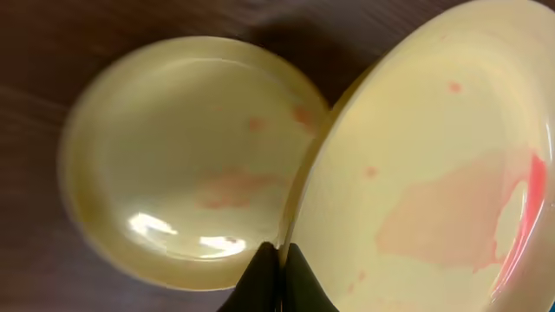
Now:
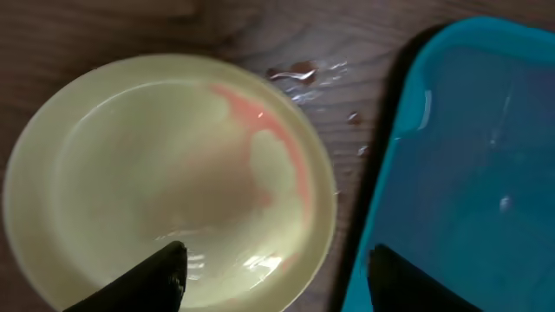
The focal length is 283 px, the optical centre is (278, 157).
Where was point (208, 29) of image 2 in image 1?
[248, 17]
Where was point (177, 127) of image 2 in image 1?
[201, 97]
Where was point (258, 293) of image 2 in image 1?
[240, 256]
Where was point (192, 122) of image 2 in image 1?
[216, 95]
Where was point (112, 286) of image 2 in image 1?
on the gripper
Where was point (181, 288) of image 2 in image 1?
on the gripper
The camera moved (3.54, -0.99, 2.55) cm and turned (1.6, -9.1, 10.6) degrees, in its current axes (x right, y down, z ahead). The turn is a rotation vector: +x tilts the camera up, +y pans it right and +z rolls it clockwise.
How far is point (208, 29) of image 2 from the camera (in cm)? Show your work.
In image 1: (248, 17)
Lens distortion: small
Without the rotation = (248, 17) rotated by (-1.6, 9.1, -10.6) degrees = (269, 32)
Disparity in x = 269 - 208 = 61 px
Pixels from centre = 269 - 278 = -9 px
Depth = (focal length * move right - pixels from centre * move ahead) / disparity = (283 * 3.54 - (-9) * 2.55) / 61 = (1001.82 - (-22.95)) / 61 = 1024.77 / 61 = 16.8 cm
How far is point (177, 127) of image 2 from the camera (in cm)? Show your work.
In image 1: (201, 97)
Lens distortion: small
Without the rotation = (201, 97) rotated by (-1.6, 9.1, -10.6) degrees = (239, 118)
Disparity in x = 239 - 177 = 62 px
Pixels from centre = 239 - 278 = -39 px
Depth = (focal length * move right - pixels from centre * move ahead) / disparity = (283 * 3.54 - (-39) * 2.55) / 62 = (1001.82 - (-99.45)) / 62 = 1101.27 / 62 = 17.8 cm
